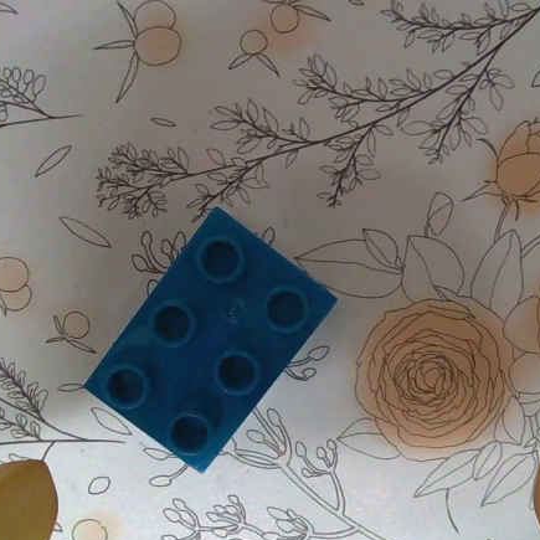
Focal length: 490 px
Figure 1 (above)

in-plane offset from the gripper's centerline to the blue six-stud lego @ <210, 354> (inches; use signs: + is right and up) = [-0.7, 0.7]
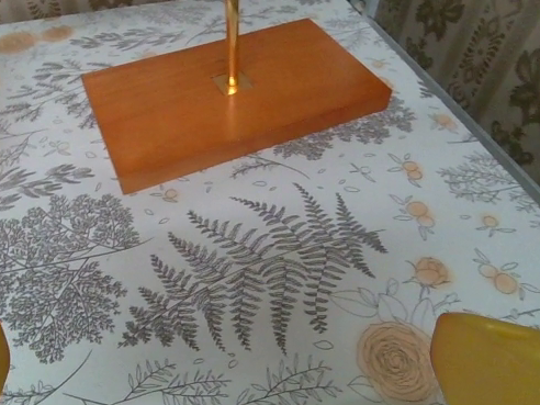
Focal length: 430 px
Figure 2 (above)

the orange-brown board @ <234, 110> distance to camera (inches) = 12.2
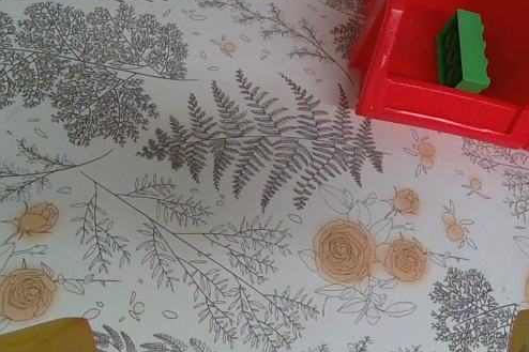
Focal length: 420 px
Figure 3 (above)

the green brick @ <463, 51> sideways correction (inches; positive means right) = 4.6
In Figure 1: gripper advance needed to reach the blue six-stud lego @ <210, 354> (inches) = 0.6
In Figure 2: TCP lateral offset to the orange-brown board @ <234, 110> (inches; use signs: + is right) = 0.6
